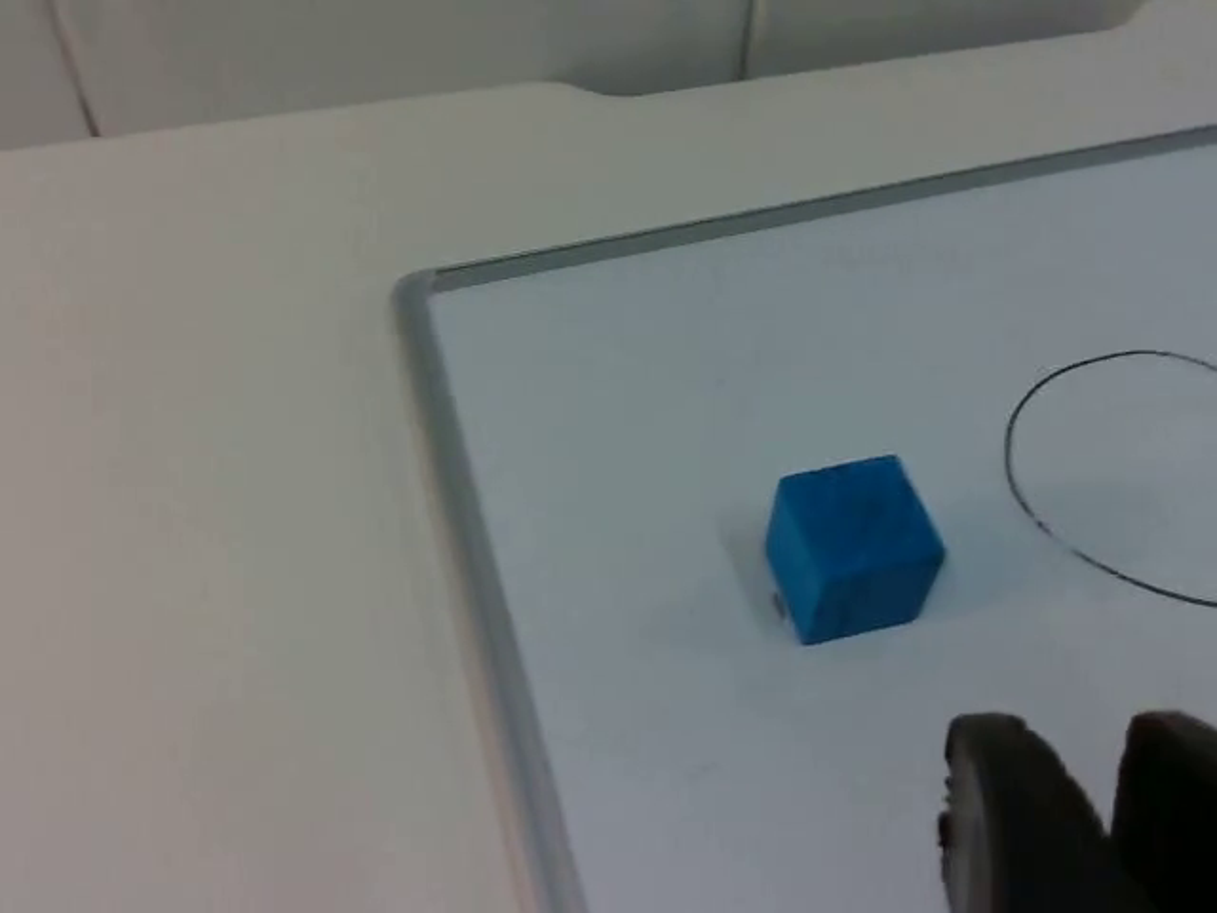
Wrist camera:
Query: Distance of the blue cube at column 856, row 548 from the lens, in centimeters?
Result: 43 cm
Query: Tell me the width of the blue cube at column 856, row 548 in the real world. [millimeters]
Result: 67 mm
